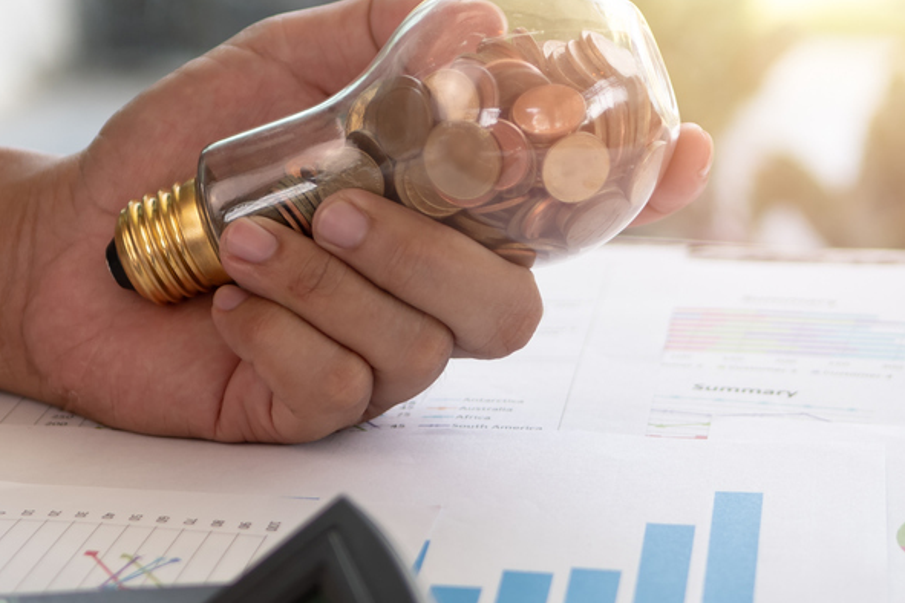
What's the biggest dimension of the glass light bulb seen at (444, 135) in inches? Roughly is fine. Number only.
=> 4
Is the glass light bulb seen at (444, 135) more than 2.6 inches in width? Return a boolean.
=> false
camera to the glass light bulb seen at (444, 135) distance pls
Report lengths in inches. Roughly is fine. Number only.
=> 18
